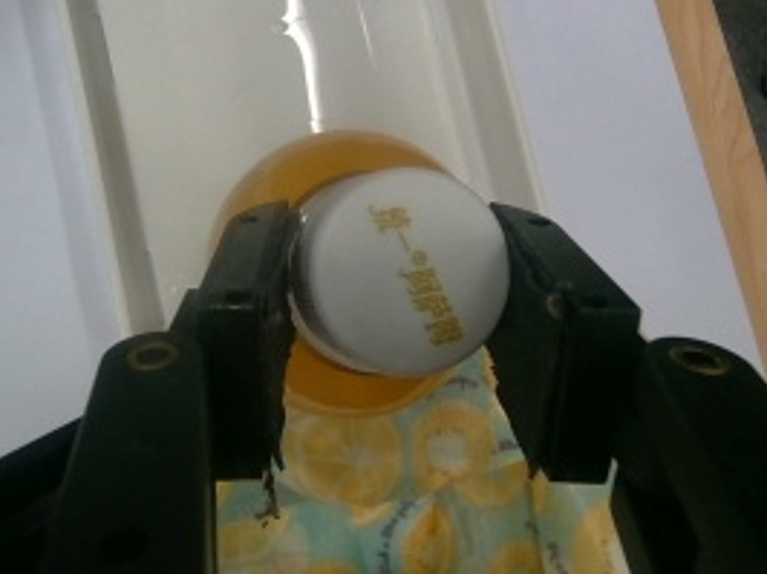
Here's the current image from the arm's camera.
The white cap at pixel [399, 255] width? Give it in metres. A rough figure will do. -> Around 0.03m, I'd say.
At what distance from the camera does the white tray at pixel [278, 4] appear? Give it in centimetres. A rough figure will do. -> I'd say 32cm.
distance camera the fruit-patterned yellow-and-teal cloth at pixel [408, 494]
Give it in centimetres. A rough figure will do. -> It's 25cm away.
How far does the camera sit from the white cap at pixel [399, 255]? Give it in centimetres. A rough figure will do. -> About 9cm from the camera.
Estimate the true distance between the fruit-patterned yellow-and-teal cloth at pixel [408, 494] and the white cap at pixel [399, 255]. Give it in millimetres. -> Estimated: 191mm.
